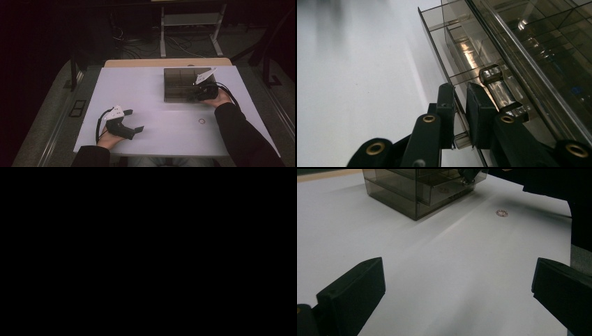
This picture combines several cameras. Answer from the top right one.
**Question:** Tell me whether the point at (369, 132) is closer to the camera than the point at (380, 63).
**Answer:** yep

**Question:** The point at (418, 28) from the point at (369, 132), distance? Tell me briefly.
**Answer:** They're about 16.1 cm apart.

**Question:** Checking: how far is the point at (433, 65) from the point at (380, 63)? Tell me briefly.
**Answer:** Roughly 7.6 cm in a straight line.

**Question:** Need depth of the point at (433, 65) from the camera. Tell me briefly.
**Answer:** That's 20.1 cm.

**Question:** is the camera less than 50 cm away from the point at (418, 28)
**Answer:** yep

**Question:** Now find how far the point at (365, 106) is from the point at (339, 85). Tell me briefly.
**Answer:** 5.3 cm

